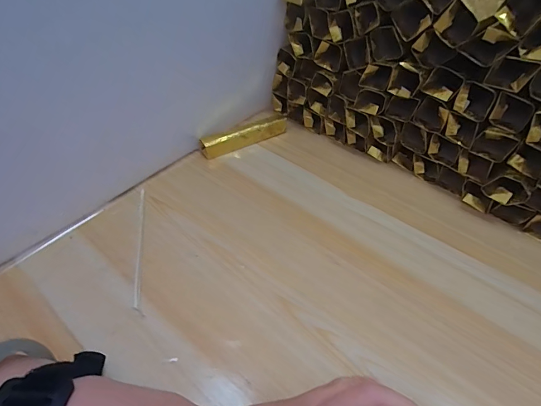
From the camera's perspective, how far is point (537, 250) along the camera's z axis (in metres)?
0.317

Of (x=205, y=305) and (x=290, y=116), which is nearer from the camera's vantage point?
(x=205, y=305)

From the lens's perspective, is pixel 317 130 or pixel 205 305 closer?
pixel 205 305

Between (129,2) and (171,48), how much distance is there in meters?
0.086

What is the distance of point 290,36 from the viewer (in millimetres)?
398

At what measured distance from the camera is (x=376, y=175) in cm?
39.4

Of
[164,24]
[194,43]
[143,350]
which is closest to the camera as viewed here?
[143,350]

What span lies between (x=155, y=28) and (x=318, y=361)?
0.416 meters

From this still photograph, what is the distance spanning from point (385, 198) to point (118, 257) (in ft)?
0.878

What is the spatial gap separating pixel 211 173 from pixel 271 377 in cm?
22.3

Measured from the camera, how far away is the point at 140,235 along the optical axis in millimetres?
322

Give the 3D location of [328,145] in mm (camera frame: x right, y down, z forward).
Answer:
(72, -72, 433)

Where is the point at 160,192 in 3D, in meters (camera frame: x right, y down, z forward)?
(-0.114, -0.011, 0.362)

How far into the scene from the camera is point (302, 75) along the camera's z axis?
1.388 feet

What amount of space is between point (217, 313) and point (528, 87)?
0.304 metres

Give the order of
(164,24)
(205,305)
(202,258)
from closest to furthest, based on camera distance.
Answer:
(205,305) < (202,258) < (164,24)

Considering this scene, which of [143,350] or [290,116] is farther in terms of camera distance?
[290,116]

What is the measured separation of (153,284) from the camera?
0.934 ft

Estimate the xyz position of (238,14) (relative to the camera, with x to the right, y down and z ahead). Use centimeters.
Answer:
(-5.0, -29.3, 54.2)

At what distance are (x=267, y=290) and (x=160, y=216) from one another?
0.133 meters

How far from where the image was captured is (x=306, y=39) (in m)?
0.391

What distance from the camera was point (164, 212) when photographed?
34.3 centimetres

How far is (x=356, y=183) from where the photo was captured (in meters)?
0.386
